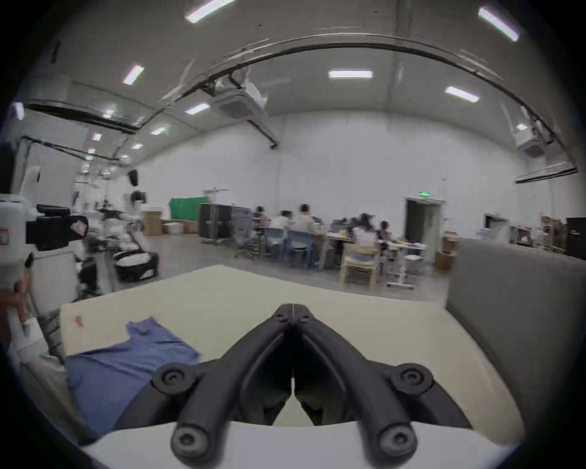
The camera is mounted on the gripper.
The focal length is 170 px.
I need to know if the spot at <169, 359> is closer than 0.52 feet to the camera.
no
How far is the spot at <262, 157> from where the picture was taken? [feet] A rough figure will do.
22 feet
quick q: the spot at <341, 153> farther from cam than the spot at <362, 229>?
yes
